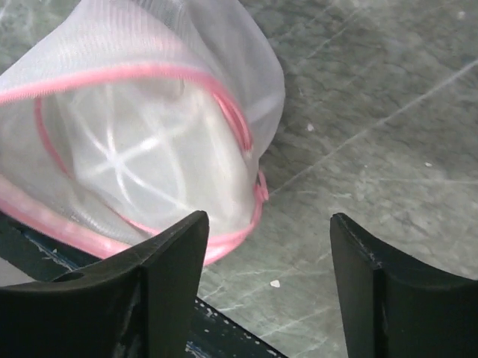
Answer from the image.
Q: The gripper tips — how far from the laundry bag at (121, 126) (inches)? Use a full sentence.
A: Distance from the claw tips to the laundry bag at (121, 126) is estimated at 3.6 in.
